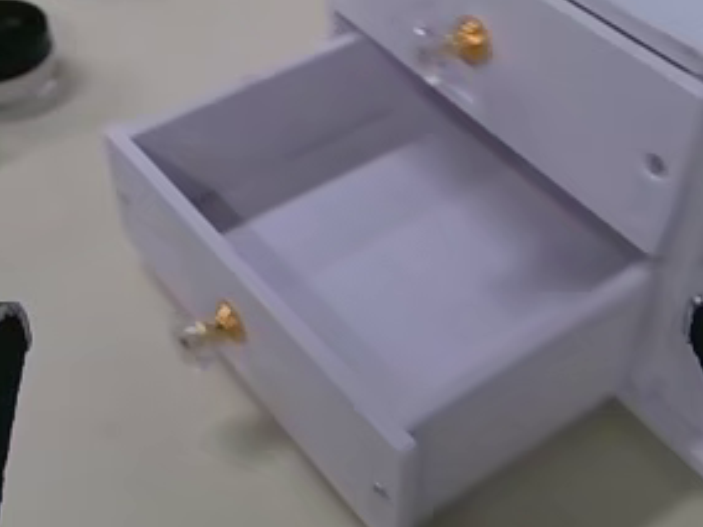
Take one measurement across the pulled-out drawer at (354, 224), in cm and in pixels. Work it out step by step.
Actual span ~ 14.7 cm
Endpoints: (233, 89), (544, 436)
Apparent span = sqrt((544 - 233)**2 + (436 - 89)**2) = 466 px
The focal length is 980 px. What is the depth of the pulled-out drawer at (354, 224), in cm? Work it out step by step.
Distance = focal length * actual span / apparent span = 980 * 14.7 / 466 = 30.9 cm
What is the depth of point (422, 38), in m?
0.302
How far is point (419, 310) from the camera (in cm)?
31.9
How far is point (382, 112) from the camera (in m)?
0.367
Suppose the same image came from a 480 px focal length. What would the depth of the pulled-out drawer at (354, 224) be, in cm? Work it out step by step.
Distance = focal length * actual span / apparent span = 480 * 14.7 / 466 = 15.1 cm
